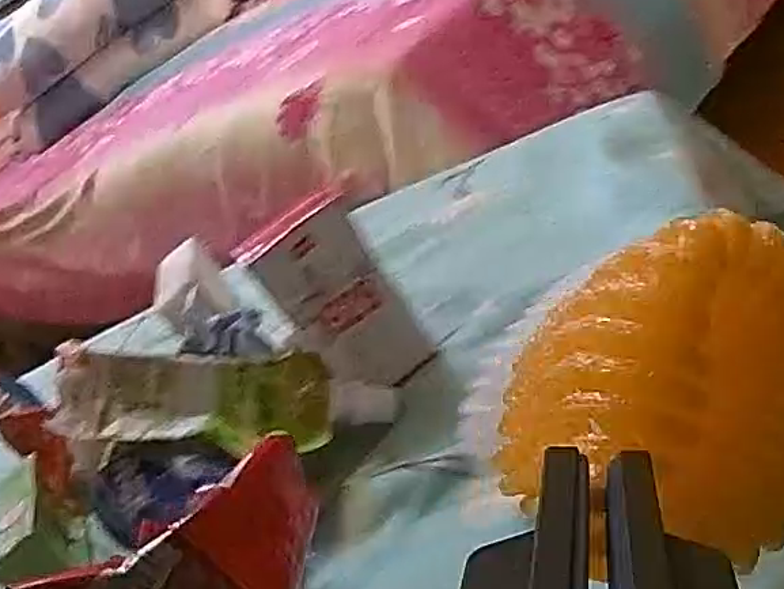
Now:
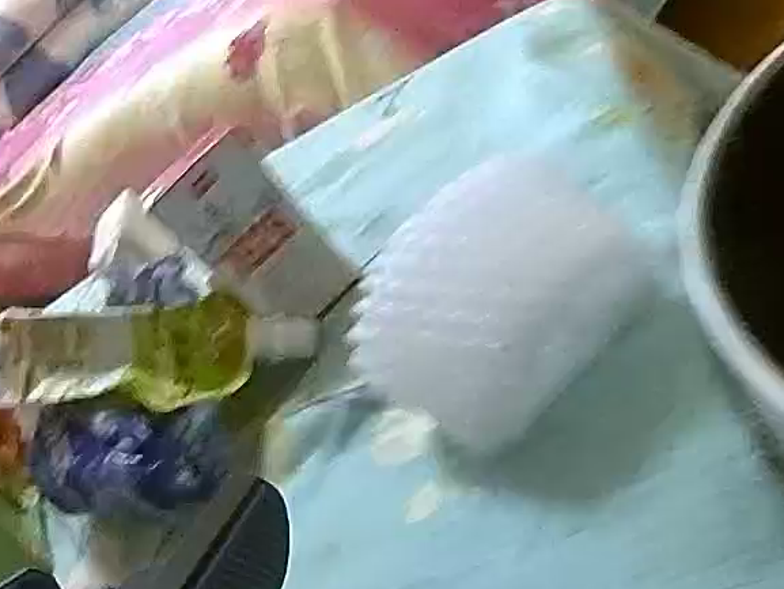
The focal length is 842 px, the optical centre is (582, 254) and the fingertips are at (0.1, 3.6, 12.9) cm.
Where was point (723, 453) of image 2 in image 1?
out of view
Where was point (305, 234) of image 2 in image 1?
[392, 306]
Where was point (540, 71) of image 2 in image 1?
[619, 171]
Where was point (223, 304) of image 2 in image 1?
[306, 363]
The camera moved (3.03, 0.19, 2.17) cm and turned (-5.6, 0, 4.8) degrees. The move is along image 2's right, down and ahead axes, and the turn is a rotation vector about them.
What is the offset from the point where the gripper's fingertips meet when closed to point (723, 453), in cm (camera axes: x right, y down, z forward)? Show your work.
Match in image 1: out of view, so can't triangulate
Depth by eye ≈ 18.2 cm
Right of the camera ≈ 3.2 cm
Down from the camera ≈ 4.4 cm
Offset = (right, down, depth) − fingertips = (3.2, 4.4, 18.2) − (0.1, 3.6, 12.9) = (3.1, 0.8, 5.3) cm
Between the fingers? no
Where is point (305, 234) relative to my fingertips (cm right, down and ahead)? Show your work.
Match in image 1: (392, 306)
Lens distortion: too large to triangulate
Depth by eye ≈ 29.8 cm
Right of the camera ≈ -10.2 cm
Down from the camera ≈ -0.7 cm
Offset = (right, down, depth) − fingertips = (-10.2, -0.7, 29.8) − (0.1, 3.6, 12.9) = (-10.3, -4.3, 16.9) cm
Between the fingers? no
